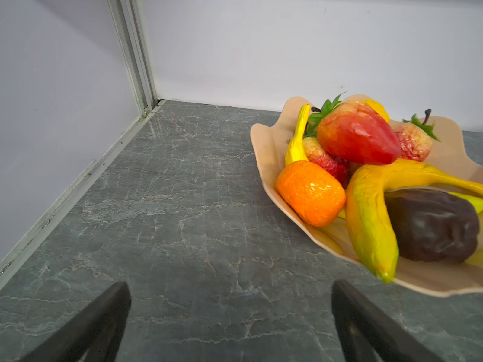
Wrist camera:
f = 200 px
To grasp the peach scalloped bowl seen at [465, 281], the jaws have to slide right.
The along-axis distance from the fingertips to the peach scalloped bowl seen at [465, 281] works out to 1.2 in.
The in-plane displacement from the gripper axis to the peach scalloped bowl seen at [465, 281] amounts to 6.4 in right and 1.3 in down.
